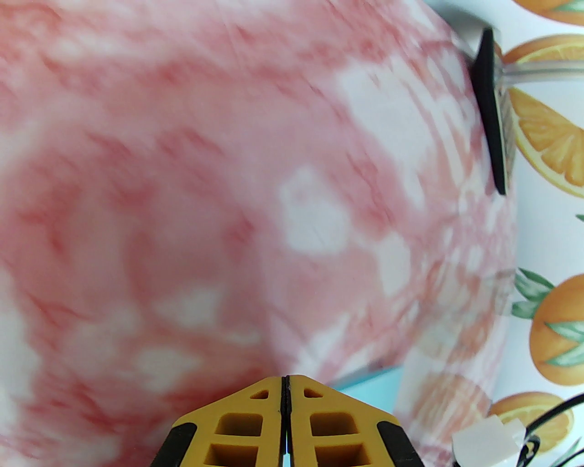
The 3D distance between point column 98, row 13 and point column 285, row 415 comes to 0.120 m.
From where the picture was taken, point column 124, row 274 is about 0.065 m away.
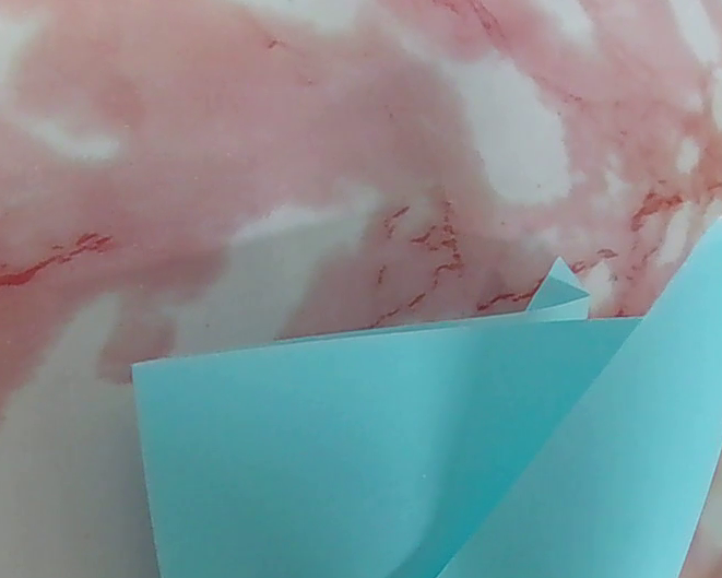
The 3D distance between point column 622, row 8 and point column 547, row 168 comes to 0.062 m.
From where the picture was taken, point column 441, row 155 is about 0.120 m away.
